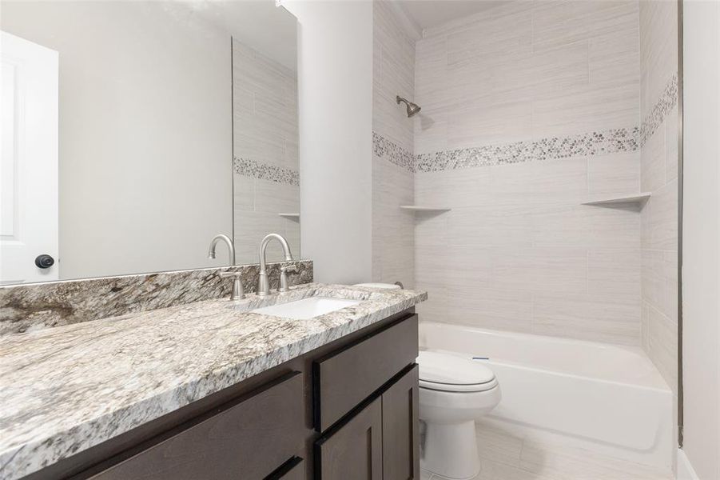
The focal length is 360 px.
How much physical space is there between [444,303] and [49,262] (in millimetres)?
2364

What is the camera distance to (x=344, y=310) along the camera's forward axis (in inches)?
40.3

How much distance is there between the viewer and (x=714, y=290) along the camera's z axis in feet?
3.74

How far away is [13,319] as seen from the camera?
30.8 inches

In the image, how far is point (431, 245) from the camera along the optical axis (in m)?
2.77

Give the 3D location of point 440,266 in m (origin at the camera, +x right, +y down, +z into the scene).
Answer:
(0.62, 0.21, 2.73)

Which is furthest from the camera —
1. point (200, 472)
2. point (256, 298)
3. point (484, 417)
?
point (484, 417)

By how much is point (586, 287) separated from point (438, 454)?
145cm

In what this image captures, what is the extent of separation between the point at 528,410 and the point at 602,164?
5.11 ft

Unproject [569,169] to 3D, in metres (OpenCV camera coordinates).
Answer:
(1.37, -0.46, 2.33)

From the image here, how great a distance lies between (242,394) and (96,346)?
12.4 inches

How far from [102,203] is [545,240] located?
7.96ft

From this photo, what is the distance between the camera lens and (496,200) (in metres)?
2.54

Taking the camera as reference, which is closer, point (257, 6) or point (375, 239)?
point (257, 6)

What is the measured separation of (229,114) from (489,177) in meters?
1.89

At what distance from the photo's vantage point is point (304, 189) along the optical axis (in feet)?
5.68

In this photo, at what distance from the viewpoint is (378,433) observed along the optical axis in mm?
1014

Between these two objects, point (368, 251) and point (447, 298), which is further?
point (447, 298)

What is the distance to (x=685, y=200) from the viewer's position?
1391 mm

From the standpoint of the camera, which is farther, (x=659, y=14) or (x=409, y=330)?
(x=659, y=14)

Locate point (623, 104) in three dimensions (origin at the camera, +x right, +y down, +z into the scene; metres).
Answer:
(1.61, -0.83, 2.17)

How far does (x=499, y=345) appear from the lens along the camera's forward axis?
2447mm

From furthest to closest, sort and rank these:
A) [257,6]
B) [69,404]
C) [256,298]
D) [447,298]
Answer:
[447,298] > [257,6] > [256,298] > [69,404]
